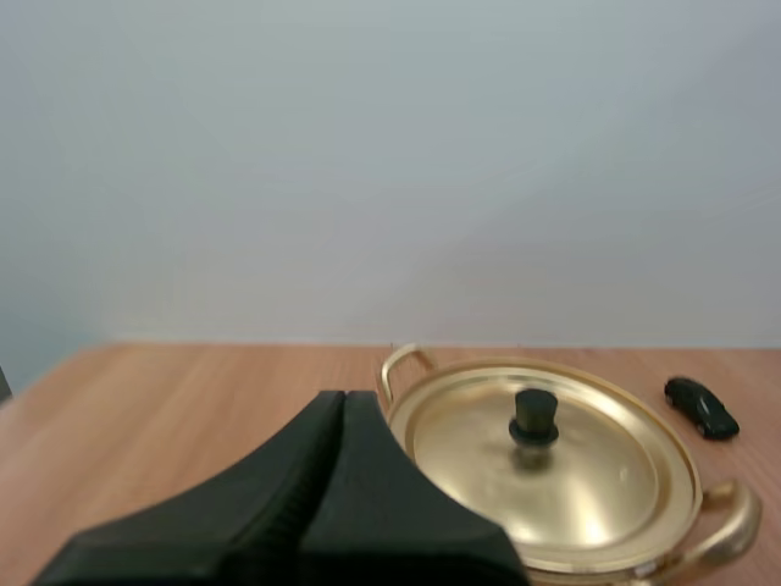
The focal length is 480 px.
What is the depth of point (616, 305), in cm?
49.8
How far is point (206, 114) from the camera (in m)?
0.425
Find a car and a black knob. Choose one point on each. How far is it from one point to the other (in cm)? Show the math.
Car: pixel (687, 396), depth ≈ 39.9 cm
Black knob: pixel (532, 427), depth ≈ 25.3 cm
Difference in the image plane ≈ 17.4 cm
Depth difference = 39.9 - 25.3 = 14.6 cm
Total distance = √(difference in the image plane² + depth difference²) = √(17.4² + 14.6²) = 22.7 cm
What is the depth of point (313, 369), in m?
0.465
